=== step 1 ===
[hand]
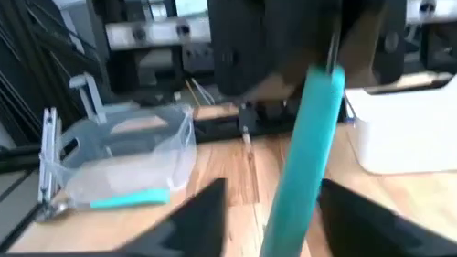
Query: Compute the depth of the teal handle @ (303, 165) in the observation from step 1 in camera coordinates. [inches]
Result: 2.9 inches
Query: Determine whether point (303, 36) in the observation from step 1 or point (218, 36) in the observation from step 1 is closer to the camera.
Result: point (303, 36) in the observation from step 1
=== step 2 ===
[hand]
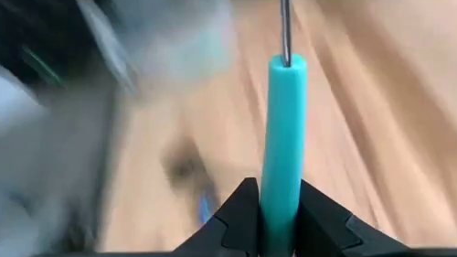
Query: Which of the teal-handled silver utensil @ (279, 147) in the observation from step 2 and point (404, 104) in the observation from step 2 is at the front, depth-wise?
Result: the teal-handled silver utensil @ (279, 147) in the observation from step 2
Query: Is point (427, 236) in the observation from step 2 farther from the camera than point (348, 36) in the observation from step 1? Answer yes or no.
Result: yes
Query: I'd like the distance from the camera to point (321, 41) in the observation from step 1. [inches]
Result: 2.7 inches
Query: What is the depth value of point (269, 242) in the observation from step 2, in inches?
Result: 3.1 inches
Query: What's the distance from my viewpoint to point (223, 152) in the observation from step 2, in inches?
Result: 13.9 inches
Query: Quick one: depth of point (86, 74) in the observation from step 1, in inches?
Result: 19.7 inches
